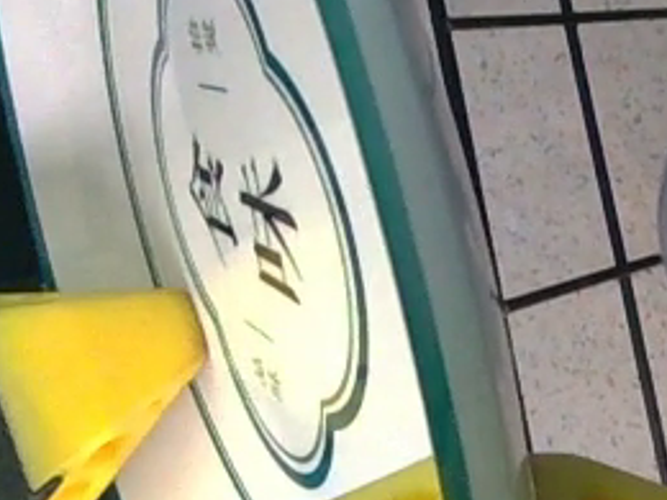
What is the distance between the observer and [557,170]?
1.341 feet

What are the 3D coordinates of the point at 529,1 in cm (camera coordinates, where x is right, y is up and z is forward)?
(8.1, 10.4, 40.6)

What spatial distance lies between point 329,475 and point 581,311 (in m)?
0.27

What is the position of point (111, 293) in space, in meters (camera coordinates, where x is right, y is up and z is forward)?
(-0.041, -0.008, 0.202)

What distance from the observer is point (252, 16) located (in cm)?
12.9

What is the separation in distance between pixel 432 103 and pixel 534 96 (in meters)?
0.36

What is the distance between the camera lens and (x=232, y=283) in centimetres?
17.5

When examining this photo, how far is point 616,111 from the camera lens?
14.93 inches

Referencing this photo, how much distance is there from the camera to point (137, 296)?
0.20 m

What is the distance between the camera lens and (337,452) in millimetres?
153

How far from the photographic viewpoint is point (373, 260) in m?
0.12

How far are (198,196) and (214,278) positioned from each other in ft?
0.05

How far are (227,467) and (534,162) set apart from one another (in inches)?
9.88

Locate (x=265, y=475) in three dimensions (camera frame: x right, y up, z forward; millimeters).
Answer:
(-11, -39, 187)

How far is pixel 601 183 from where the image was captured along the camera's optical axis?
390mm

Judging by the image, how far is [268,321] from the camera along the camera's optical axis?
0.16 meters

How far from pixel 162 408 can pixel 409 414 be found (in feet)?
0.29
